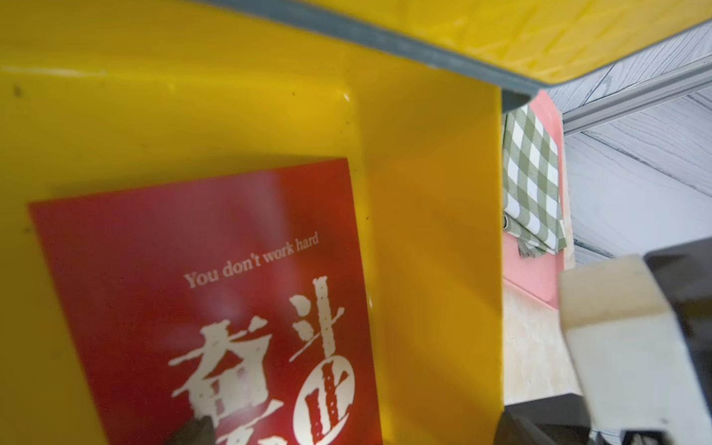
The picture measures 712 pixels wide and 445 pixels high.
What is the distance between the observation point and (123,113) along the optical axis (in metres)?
0.079

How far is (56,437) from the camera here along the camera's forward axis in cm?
7.2

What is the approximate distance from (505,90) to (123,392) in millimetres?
116

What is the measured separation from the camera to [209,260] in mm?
87

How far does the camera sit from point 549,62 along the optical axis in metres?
0.078

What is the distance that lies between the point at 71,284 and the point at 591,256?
0.683 meters

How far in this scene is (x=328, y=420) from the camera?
11.4 cm

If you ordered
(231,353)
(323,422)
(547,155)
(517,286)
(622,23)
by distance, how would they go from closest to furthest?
(622,23) → (231,353) → (323,422) → (517,286) → (547,155)

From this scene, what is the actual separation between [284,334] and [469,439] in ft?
0.224

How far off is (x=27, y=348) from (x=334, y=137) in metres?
0.094

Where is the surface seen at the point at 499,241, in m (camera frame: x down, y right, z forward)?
(0.005, 0.038, 0.092)

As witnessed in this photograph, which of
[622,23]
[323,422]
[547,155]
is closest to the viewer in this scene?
[622,23]

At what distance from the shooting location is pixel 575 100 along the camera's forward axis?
59.4 centimetres

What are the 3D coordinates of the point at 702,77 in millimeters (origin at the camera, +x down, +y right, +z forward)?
(-192, 489, 501)

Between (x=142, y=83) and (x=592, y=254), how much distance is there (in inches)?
26.48

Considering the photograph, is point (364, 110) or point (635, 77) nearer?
point (364, 110)

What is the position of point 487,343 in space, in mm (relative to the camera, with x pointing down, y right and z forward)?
(33, 38, 98)

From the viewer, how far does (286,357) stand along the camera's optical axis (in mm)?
102

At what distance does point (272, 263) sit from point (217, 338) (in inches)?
0.96

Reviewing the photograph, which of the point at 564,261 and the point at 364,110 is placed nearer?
the point at 364,110

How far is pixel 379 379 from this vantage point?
13.0 cm

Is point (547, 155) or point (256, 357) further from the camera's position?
point (547, 155)

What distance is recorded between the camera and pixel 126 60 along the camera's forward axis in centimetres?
7.7
